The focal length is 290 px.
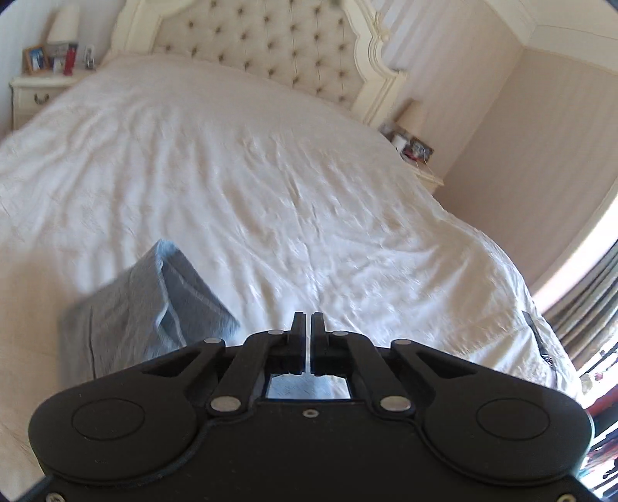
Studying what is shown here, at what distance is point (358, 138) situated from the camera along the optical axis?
4.740 ft

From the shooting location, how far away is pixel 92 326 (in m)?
0.277

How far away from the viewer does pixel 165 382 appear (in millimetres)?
62

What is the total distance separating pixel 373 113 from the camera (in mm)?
1738

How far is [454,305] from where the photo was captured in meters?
0.715

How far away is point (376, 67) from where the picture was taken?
145.8 cm

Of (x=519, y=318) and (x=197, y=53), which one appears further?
(x=197, y=53)

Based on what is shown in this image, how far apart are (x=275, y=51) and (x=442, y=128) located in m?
1.249

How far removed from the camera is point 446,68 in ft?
4.719

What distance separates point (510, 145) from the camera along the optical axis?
5.098ft

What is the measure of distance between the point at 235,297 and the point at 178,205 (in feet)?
0.800

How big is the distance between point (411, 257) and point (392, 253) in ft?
0.254

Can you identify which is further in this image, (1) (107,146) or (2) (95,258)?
(1) (107,146)

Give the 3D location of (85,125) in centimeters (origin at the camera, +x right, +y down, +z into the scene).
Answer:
(-66.7, -37.7, 58.4)

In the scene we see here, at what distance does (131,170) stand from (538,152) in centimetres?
211.2

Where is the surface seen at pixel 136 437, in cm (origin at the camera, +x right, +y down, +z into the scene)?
(-3.7, 3.8, 4.2)

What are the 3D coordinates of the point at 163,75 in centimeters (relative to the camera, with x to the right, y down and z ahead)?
(-71.7, -85.2, 104.7)

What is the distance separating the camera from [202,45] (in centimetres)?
127.5

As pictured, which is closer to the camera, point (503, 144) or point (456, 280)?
point (456, 280)

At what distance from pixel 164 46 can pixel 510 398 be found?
1.947 metres

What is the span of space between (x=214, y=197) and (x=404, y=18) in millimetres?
1546

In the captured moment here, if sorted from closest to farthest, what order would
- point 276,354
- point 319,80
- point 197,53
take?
point 276,354
point 197,53
point 319,80

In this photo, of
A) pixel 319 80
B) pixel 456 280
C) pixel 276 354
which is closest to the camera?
pixel 276 354
